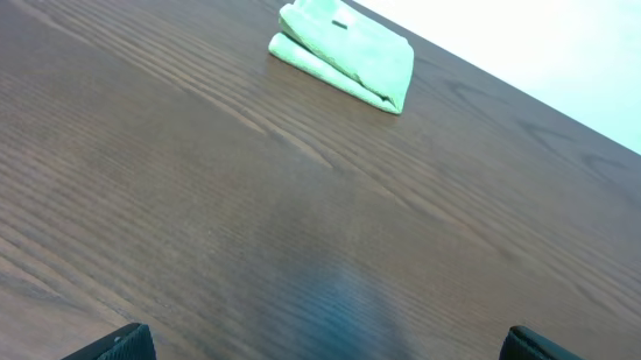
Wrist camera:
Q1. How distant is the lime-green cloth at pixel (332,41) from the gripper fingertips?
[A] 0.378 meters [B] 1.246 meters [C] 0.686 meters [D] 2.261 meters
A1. A

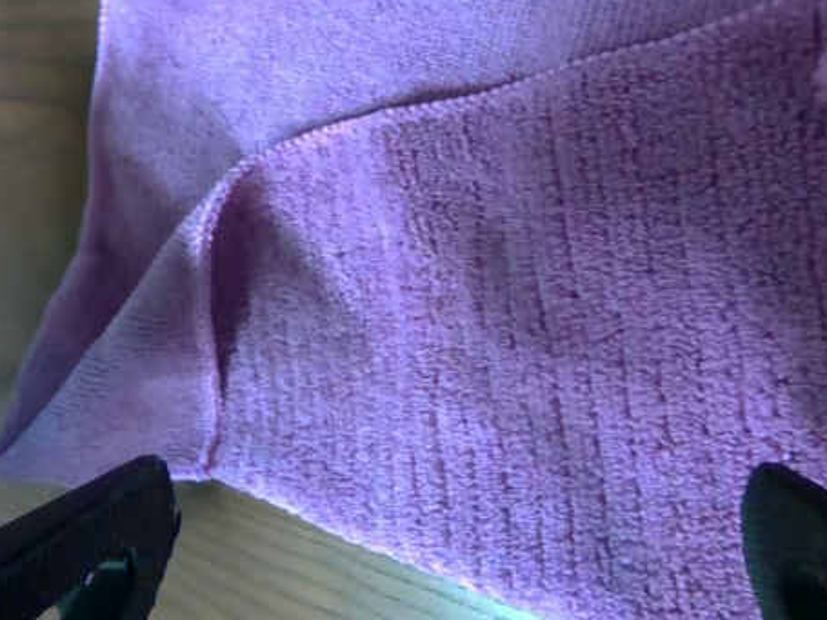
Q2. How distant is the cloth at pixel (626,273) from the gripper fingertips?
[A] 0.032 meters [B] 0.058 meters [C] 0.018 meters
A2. B

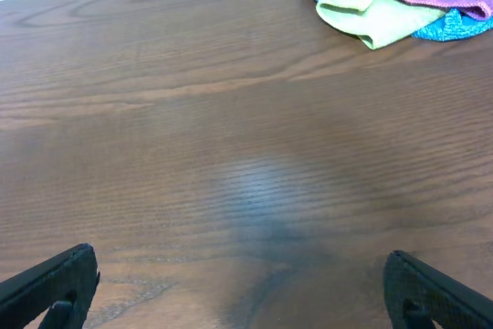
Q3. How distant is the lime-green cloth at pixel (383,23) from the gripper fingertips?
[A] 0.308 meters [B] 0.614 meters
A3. A

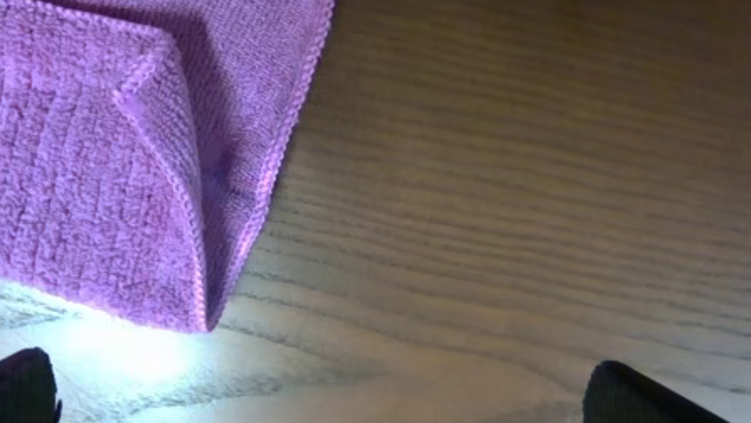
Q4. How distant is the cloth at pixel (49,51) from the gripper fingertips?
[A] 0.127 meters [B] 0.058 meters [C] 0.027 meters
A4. A

